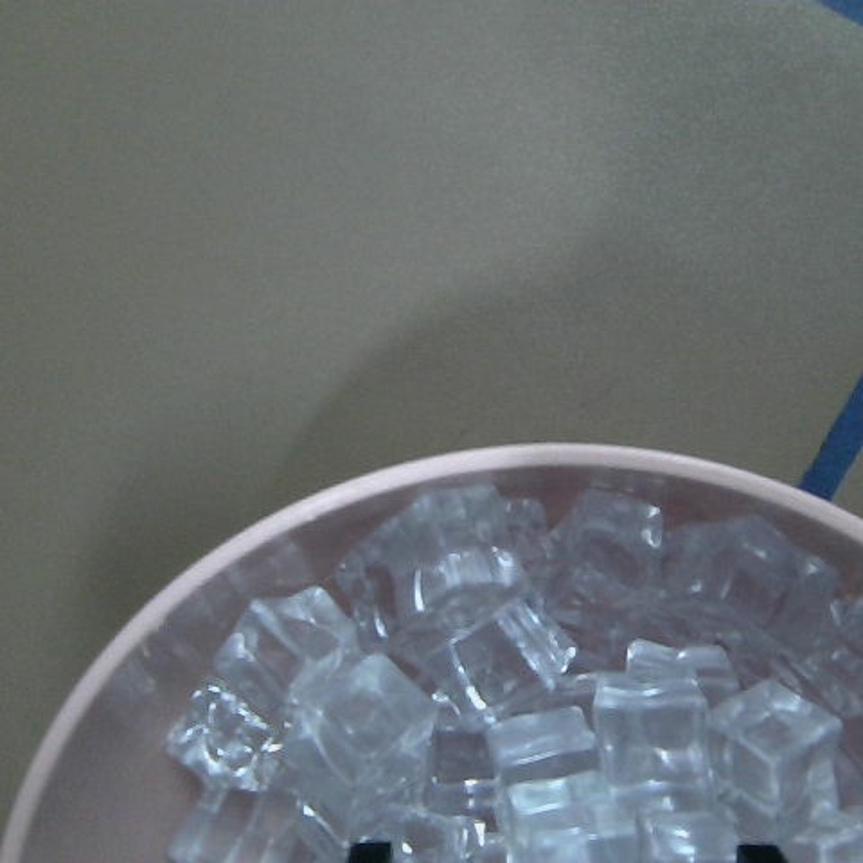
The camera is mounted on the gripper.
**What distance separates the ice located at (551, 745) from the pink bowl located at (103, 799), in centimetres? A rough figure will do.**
9 centimetres

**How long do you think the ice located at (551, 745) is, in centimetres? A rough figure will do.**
2 centimetres

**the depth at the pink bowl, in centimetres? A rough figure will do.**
17 centimetres

